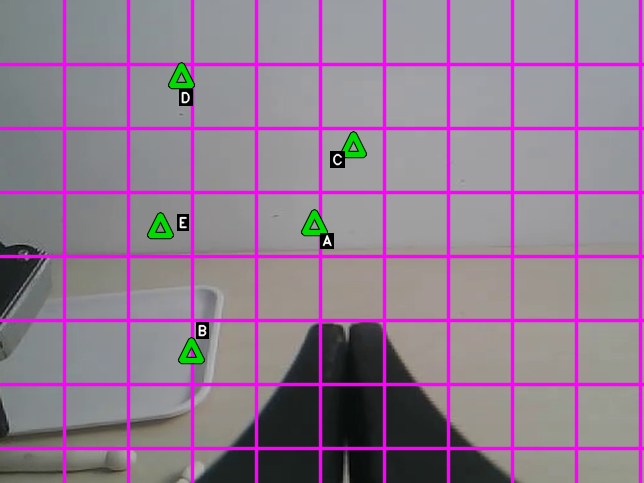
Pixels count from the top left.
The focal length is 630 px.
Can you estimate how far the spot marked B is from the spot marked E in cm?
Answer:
20.9
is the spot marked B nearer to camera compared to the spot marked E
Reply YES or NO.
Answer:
YES
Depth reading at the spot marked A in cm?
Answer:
69.0
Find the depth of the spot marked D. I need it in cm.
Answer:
62.4
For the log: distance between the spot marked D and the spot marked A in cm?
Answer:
20.6
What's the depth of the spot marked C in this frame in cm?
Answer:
64.6
